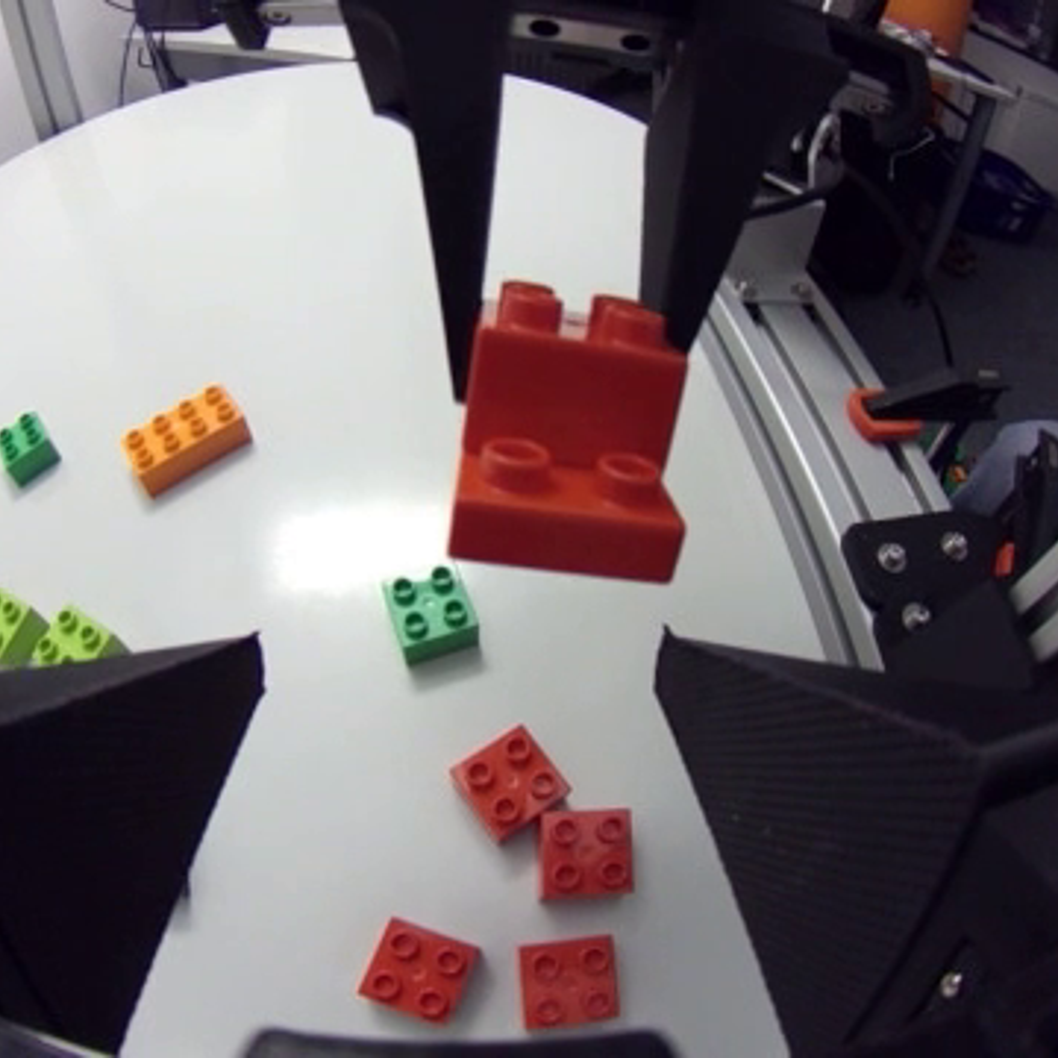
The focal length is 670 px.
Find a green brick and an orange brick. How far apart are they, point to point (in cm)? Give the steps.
Green brick: at (430, 603), depth ~ 25.9 cm
Orange brick: at (195, 430), depth ~ 31.6 cm
Gap across the image ~ 14.0 cm
Depth gap = 31.6 - 25.9 = 5.7 cm
Distance = sqrt(gap across the image**2 + depth gap**2) = sqrt(14.0**2 + 5.7**2) = 15.1 cm
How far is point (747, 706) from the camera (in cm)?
7.8
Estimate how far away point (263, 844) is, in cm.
21.7
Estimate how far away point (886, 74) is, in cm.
10.9
